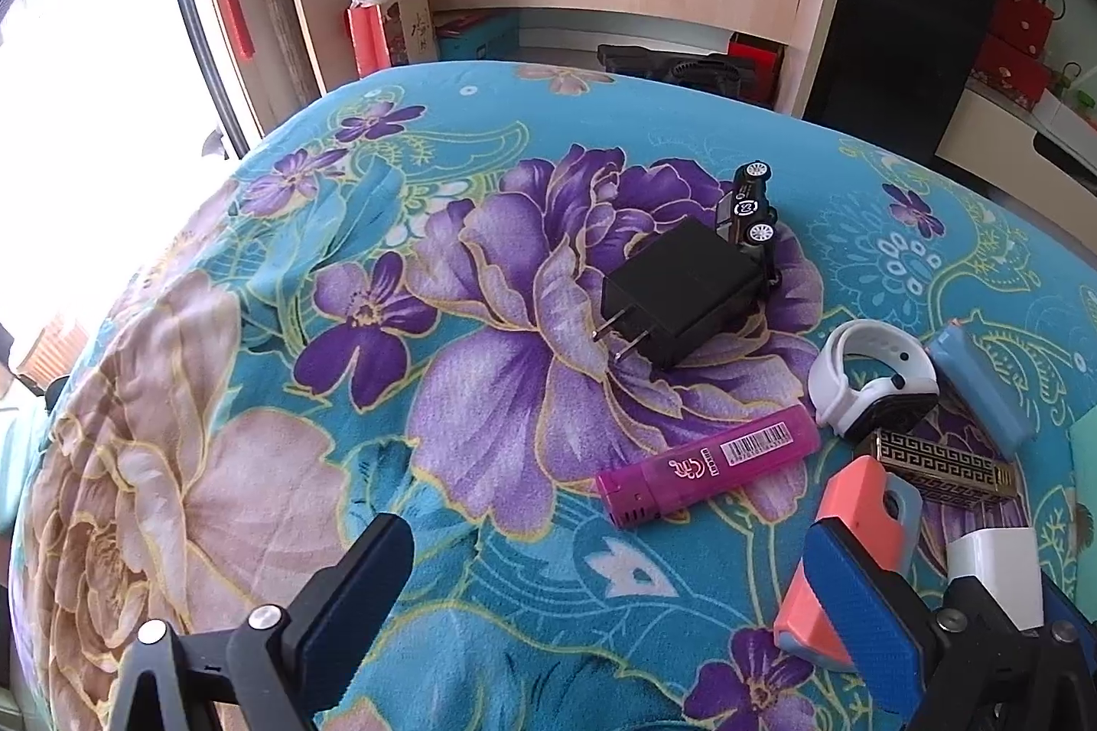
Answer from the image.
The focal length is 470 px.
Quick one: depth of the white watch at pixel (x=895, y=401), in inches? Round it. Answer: It's 6 in away.
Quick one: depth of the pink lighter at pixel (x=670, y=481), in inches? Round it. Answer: It's 6 in away.
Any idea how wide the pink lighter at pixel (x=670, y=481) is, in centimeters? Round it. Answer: That'd be about 2 cm.
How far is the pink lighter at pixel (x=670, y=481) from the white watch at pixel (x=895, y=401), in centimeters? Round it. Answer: They're about 9 cm apart.
